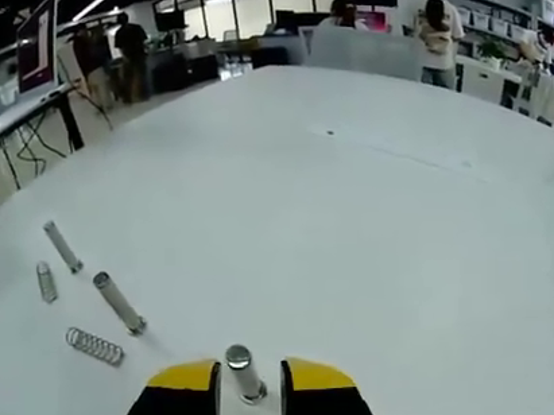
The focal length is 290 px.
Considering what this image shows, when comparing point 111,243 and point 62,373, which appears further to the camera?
point 111,243

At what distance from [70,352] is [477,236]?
1.246 ft

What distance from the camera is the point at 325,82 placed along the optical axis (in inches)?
29.80

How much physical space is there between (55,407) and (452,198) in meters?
0.423

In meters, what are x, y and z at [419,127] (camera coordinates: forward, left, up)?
(0.469, -0.266, 0.152)

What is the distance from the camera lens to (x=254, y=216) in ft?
0.912

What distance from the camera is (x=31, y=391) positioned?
121mm

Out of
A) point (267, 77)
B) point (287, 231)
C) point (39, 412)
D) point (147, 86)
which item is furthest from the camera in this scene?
point (147, 86)

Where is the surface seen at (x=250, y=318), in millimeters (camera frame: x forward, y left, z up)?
(185, 17, -76)

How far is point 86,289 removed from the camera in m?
0.209

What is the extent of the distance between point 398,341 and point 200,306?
0.470ft

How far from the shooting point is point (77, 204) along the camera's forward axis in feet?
1.093

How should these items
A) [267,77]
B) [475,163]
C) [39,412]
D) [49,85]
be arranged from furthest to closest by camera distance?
[267,77] > [49,85] > [475,163] > [39,412]

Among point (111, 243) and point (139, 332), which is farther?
point (111, 243)

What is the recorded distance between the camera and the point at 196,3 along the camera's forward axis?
4169 mm

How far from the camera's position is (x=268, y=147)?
1.340 feet

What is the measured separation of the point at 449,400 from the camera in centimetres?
12.2

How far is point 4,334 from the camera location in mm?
158

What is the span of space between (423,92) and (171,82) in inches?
173.21

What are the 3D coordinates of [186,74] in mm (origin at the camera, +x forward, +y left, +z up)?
(4267, 1431, 2270)

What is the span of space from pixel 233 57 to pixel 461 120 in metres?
4.819

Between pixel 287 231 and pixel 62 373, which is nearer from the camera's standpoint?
pixel 62 373

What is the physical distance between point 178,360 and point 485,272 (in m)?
0.258
